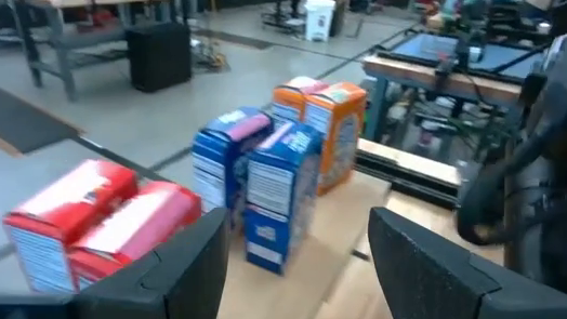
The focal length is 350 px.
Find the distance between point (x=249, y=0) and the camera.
Along the camera's viewing axis, point (x=249, y=0) is 6.84 m out.
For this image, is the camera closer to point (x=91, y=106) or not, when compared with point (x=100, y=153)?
Nope.
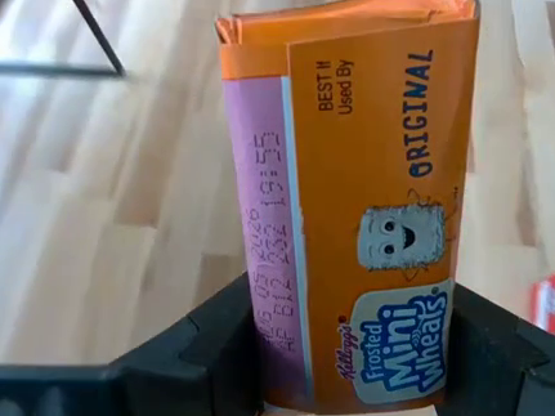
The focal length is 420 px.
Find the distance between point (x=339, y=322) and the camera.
Along the camera's viewing axis, point (x=339, y=322) is 0.07 m out.
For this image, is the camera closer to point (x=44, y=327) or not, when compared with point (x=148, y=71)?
Yep.
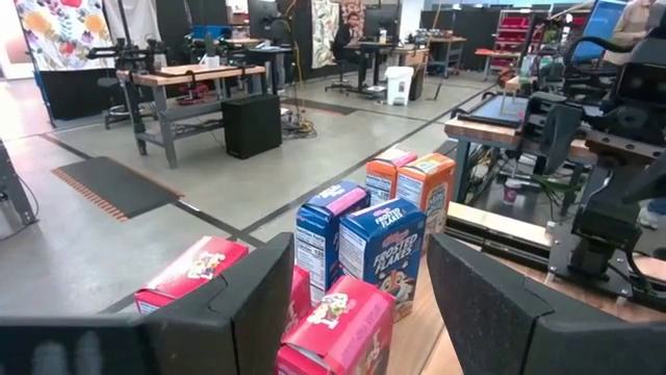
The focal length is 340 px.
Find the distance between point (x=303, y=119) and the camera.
Along the camera's viewing axis, point (x=303, y=119) is 4.84 m out.
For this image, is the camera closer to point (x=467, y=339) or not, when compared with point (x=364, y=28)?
Yep.
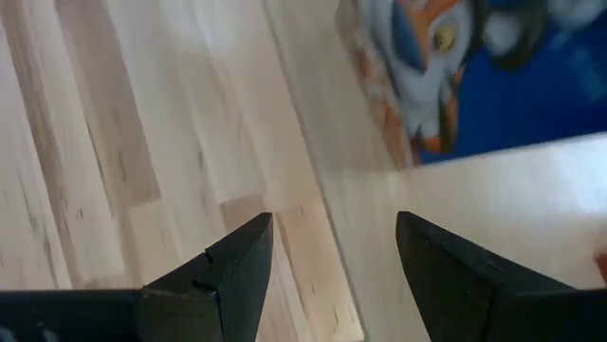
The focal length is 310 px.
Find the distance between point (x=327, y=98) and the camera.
Along the camera's viewing axis, point (x=327, y=98) is 0.13 m out.
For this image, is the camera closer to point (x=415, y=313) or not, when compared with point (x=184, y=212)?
Yep.
